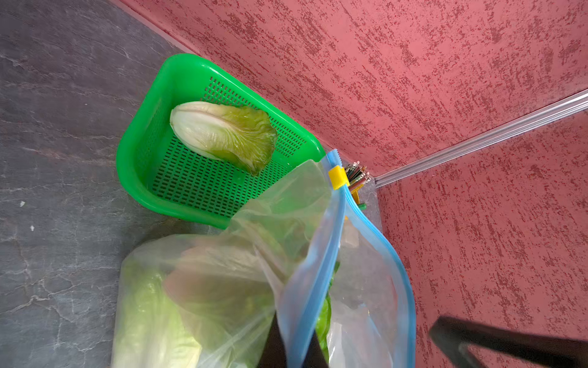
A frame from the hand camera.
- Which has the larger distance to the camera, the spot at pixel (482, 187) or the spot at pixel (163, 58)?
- the spot at pixel (482, 187)
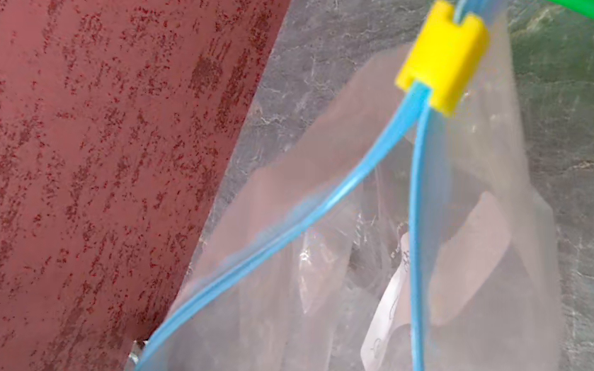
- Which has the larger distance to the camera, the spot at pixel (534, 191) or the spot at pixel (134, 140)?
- the spot at pixel (134, 140)
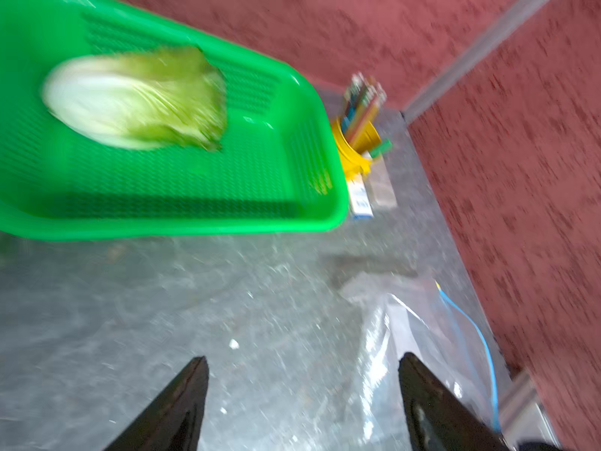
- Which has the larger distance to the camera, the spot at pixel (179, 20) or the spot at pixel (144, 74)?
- the spot at pixel (179, 20)
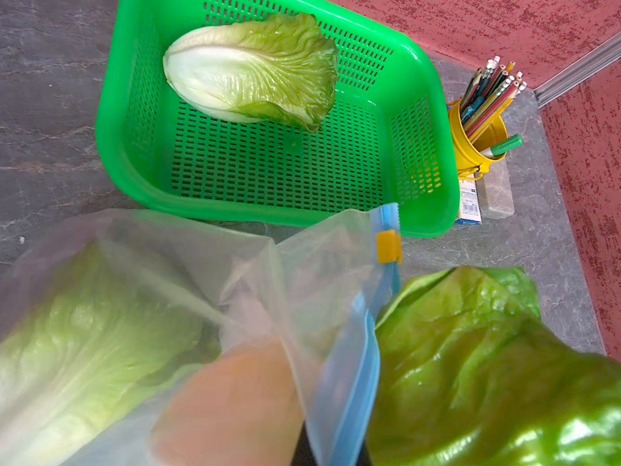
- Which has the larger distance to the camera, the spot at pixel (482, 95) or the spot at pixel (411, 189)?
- the spot at pixel (411, 189)
